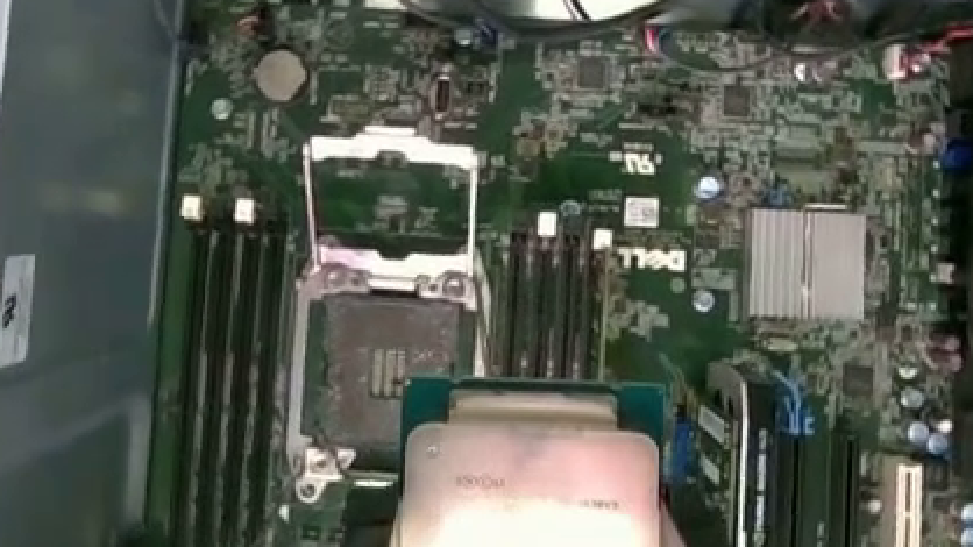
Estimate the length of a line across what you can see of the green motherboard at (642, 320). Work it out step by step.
Physical span ≈ 29.7 cm
Edges: (166, 295), (926, 336)
Span in pixels = √((926 − 166)² + (336 − 295)²) = 761 px
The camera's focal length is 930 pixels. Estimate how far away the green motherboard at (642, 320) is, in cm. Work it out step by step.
Depth = focal length × physical span ÷ span in pixels = 930 × 29.7 ÷ 761 = 36.3 cm
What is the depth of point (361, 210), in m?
0.365
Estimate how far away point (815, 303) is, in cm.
35.1
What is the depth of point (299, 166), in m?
0.366
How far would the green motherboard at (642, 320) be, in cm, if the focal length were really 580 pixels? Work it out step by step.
Depth = focal length × physical span ÷ span in pixels = 580 × 29.7 ÷ 761 = 22.6 cm
